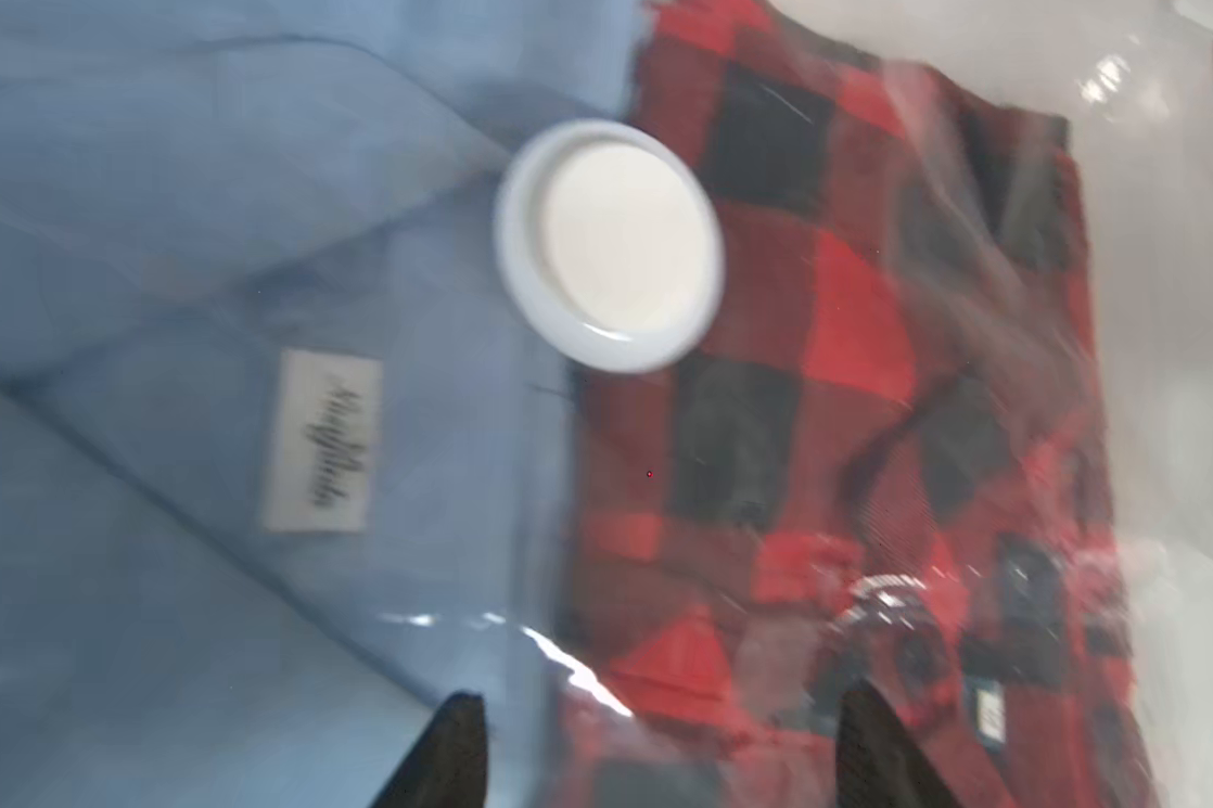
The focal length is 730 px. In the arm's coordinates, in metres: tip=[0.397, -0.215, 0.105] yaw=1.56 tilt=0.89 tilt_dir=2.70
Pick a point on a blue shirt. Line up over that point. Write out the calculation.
Blue shirt: pixel (73, 119)
Spot straight below the gripper: (522, 660)
Gap right in the picture ≈ -0.093 m
Gap up in the picture ≈ 0.092 m
Picture right, in the arm's axes = (cos(yaw), sin(yaw)) = (cos(1.56), sin(1.56)) = (0.011, 1.000)
Picture up, in the arm's axes = (-sin(yaw), cos(yaw)) = (-1.000, 0.011)
Move = gap right · picture right + gap up · picture up = -0.093 · (0.011, 1.000) + 0.092 · (-1.000, 0.011) = (-0.093, -0.092) m
Target = tip + move = (0.397, -0.215) + (-0.093, -0.092) = (0.304, -0.307) m
Length of the move = √((-0.093)² + (-0.092)²) = 0.131 m
Lined up before moving (within 0.02 m)? 0.131 ≥ 0.02, so no
